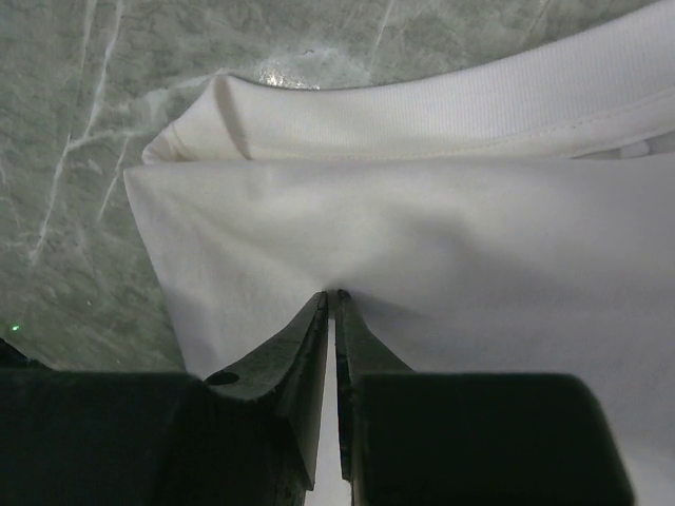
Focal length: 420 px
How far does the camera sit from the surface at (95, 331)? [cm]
Its depth is about 26.3 centimeters.
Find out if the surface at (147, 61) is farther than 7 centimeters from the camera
yep
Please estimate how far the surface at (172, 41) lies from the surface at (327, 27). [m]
About 0.062 meters.
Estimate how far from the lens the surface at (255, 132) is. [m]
Depth: 0.146 meters.
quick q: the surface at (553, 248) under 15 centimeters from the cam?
yep
